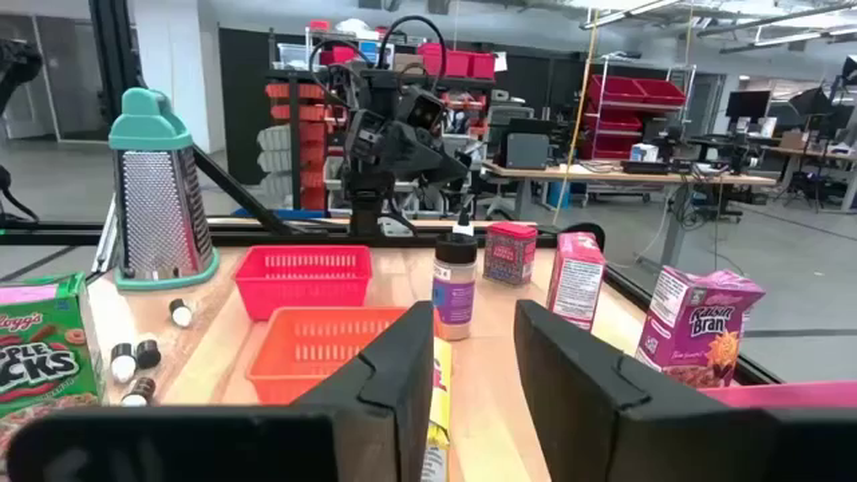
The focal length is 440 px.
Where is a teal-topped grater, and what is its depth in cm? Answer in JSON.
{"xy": [168, 253], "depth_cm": 55.8}
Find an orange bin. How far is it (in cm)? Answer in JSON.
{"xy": [316, 336], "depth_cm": 41.0}
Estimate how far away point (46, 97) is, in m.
4.330
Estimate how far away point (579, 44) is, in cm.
469.8
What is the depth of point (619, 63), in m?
4.568
